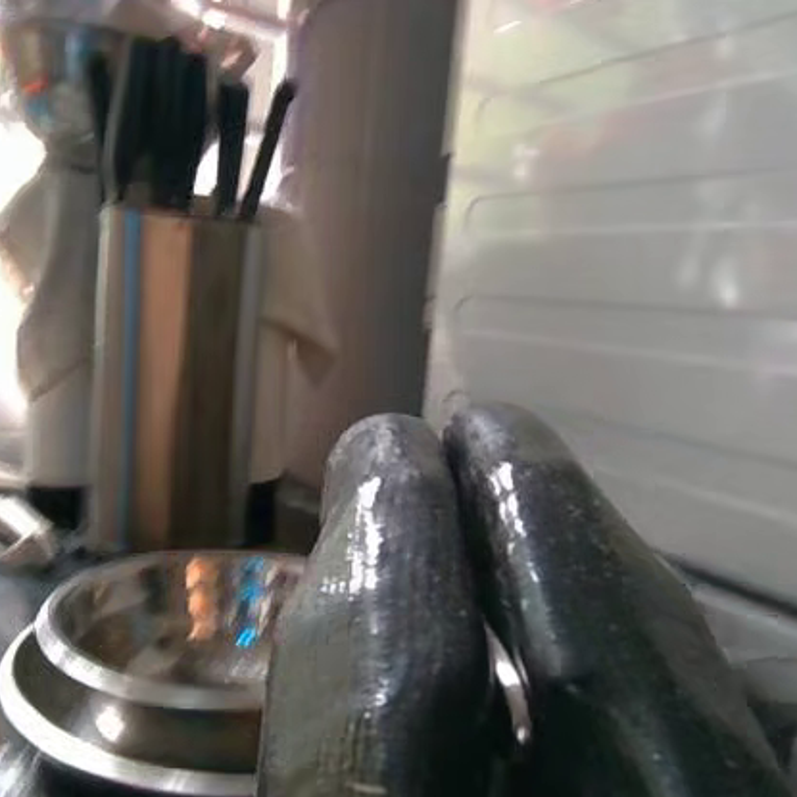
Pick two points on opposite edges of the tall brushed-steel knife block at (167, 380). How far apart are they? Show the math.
True size ~ 10.2 cm
Edge pixels: (95, 377), (254, 385)
Size in pixels = sqrt((254 - 95)**2 + (385 - 377)**2) = 159 px
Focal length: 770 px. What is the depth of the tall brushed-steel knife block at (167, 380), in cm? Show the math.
Distance from the camera = focal length * true size / size in pixels = 770 * 10.2 / 159 = 49.4 cm
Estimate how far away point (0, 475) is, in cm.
60.1
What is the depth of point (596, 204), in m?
0.543
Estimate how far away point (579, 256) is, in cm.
55.7
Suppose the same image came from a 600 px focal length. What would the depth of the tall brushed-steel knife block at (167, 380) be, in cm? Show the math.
Distance from the camera = focal length * true size / size in pixels = 600 * 10.2 / 159 = 38.5 cm
